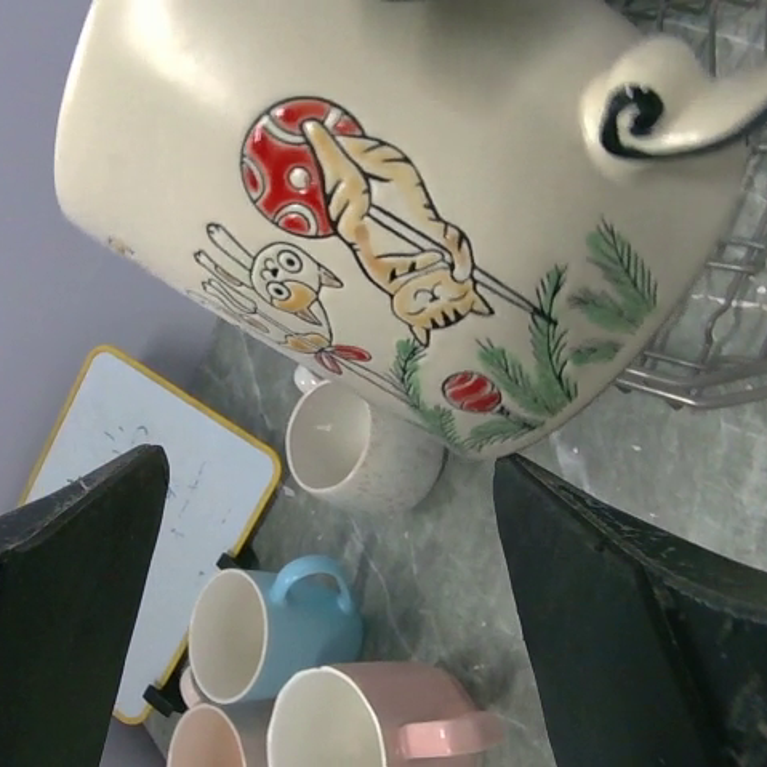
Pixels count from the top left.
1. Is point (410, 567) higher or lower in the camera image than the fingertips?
In the camera image, point (410, 567) appears lower than the fingertips.
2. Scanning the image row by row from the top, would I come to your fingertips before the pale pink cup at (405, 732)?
Yes.
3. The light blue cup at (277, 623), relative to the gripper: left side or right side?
The light blue cup at (277, 623)? left.
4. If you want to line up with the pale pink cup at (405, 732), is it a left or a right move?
Confirmed: right.
